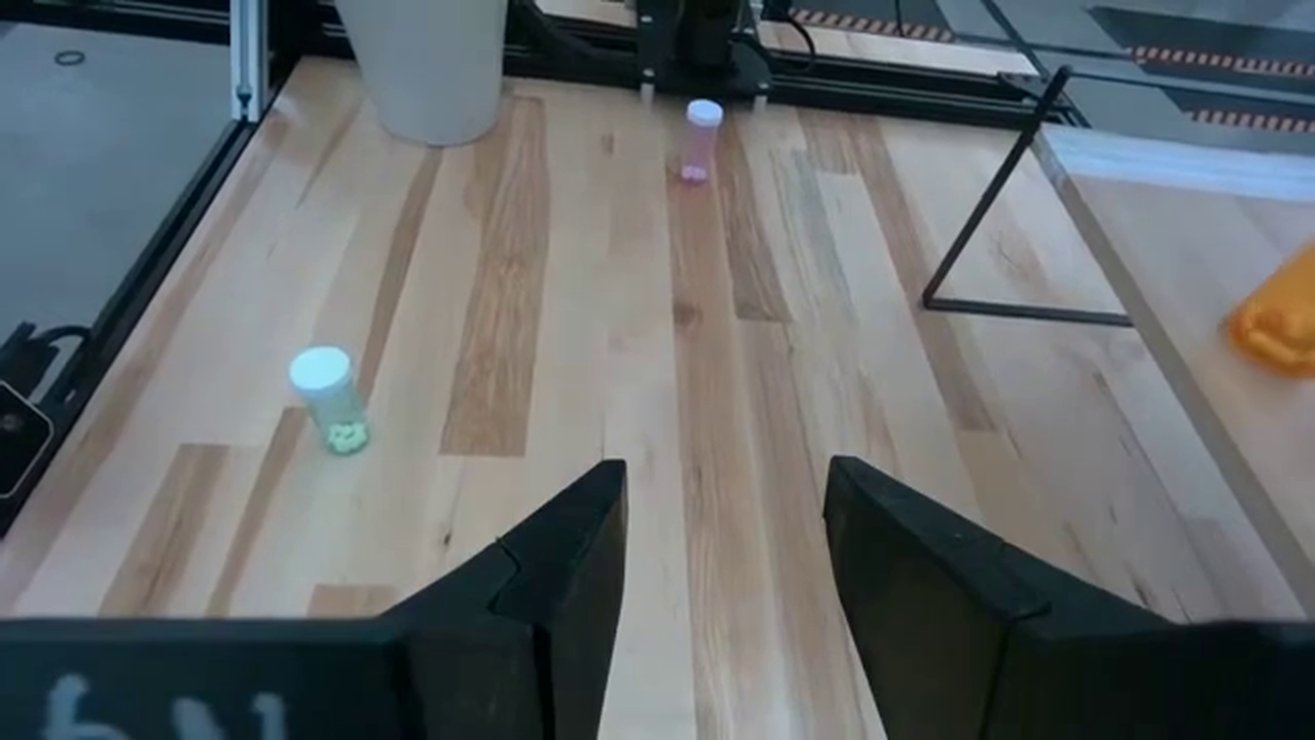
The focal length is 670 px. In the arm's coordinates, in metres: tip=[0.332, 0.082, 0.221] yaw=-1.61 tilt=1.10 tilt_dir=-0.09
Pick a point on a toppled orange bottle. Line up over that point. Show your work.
Toppled orange bottle: pixel (1270, 325)
Where the gripper would land: below the picture
Error right in the picture: about 0.247 m
Error up in the picture: about 0.139 m
Picture right, in the arm's axes = (cos(yaw), sin(yaw)) = (cos(-1.61), sin(-1.61)) = (-0.039, -0.999)
Picture up, in the arm's axes = (-sin(yaw), cos(yaw)) = (0.999, -0.039)
Move = error right * picture right + error up * picture up = 0.247 * (-0.039, -0.999) + 0.139 * (0.999, -0.039) = (0.129, -0.252) m
Goal = tip + move = (0.332, 0.082) + (0.129, -0.252) = (0.461, -0.170) m
Distance to move = sqrt(0.129^2 + (-0.252)^2) = 0.283 m
Lined up before the move (within 0.02 m)? 0.283 >= 0.02, so no
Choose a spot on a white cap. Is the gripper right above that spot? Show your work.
White cap: pixel (321, 366)
Where the gripper would land: below the picture
Error right in the picture: about -0.158 m
Error up in the picture: about 0.152 m
Picture right, in the arm's axes = (cos(yaw), sin(yaw)) = (cos(-1.61), sin(-1.61)) = (-0.039, -0.999)
Picture up, in the arm's axes = (-sin(yaw), cos(yaw)) = (0.999, -0.039)
Move = error right * picture right + error up * picture up = -0.158 * (-0.039, -0.999) + 0.152 * (0.999, -0.039) = (0.158, 0.152) m
Goal = tip + move = (0.332, 0.082) + (0.158, 0.152) = (0.490, 0.234) m
Distance to move = sqrt(0.158^2 + 0.152^2) = 0.219 m
Lined up (within 0.02 m)? 0.219 >= 0.02, so no
